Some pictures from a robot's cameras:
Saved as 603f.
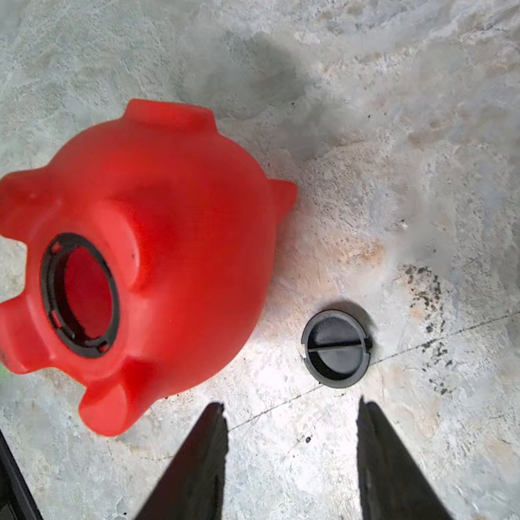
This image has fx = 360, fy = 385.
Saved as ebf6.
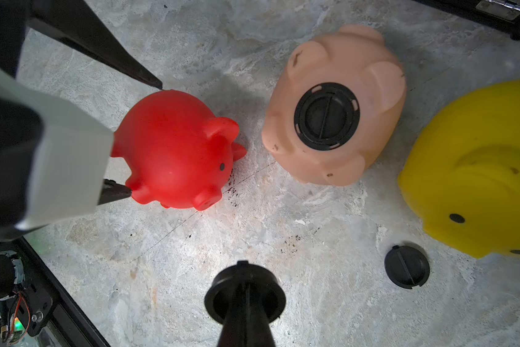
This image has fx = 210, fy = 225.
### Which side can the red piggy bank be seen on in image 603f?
left

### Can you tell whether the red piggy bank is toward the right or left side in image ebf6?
left

